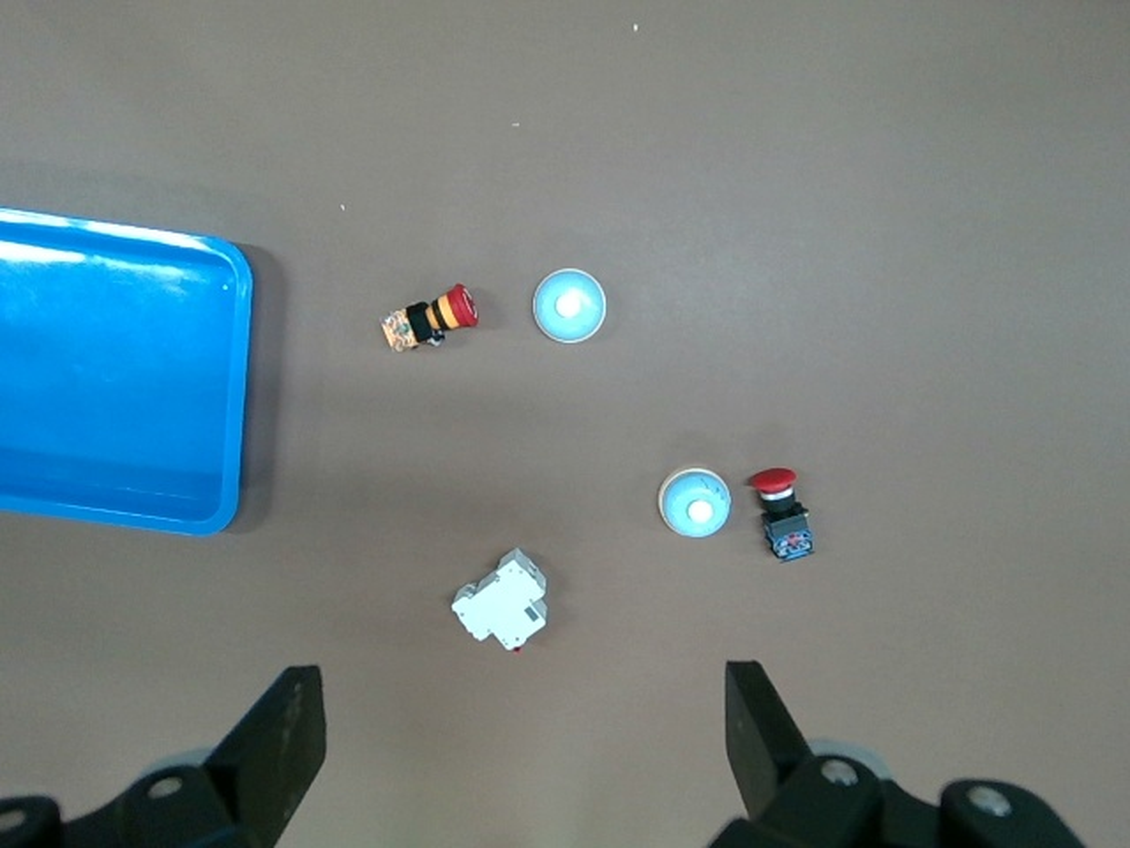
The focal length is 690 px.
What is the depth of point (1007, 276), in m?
0.596
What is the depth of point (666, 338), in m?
0.609
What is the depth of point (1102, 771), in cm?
66.2
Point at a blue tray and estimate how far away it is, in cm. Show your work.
Pixel: (124, 318)
Edge pixels: (107, 521), (128, 227)
Size in the image = sqrt((128 - 107)**2 + (521 - 227)**2) = 295 px
True size ~ 25.8 cm
Depth = focal length * true size / size in the image = 690 * 25.8 / 295 = 60.3 cm
